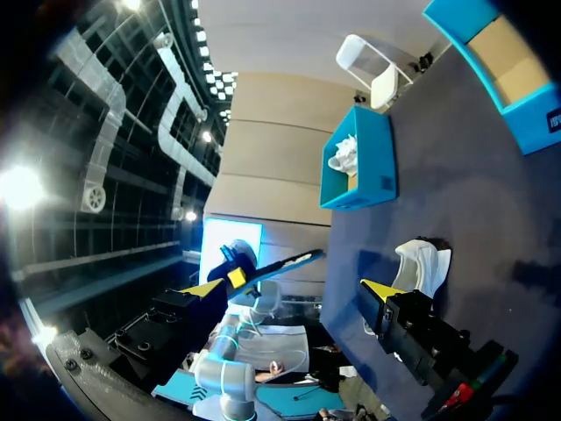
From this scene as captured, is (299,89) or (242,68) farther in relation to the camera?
(299,89)

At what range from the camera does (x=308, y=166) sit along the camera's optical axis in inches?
97.64

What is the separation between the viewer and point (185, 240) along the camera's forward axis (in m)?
5.59

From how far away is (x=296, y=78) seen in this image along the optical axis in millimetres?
2197

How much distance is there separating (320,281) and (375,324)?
7.656ft

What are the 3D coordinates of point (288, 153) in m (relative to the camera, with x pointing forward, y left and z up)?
(2.433, 0.058, 0.845)

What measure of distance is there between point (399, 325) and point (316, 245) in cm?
212.3

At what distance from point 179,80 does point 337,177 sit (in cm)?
540.3

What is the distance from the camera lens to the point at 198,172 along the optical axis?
5660 millimetres

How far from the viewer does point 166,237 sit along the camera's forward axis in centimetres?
483.6

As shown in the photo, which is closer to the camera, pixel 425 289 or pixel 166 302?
pixel 166 302

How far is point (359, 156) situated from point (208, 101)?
6424mm

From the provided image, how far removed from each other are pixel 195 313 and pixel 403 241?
1.680 ft

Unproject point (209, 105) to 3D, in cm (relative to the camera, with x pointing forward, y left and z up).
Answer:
(501.1, 282.4, 373.9)

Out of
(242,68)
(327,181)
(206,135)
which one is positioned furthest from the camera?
(206,135)

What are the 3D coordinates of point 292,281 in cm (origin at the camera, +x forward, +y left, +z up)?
(223.4, 0.9, -83.6)

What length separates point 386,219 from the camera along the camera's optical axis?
54.1 cm

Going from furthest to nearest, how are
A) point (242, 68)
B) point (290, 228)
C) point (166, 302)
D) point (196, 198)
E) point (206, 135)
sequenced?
point (196, 198) > point (206, 135) > point (290, 228) > point (242, 68) > point (166, 302)

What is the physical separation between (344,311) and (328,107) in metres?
2.63

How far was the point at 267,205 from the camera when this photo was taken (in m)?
2.17

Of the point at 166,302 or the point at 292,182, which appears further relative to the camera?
the point at 292,182

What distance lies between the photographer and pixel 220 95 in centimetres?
458.2

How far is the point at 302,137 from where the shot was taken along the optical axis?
95.99 inches
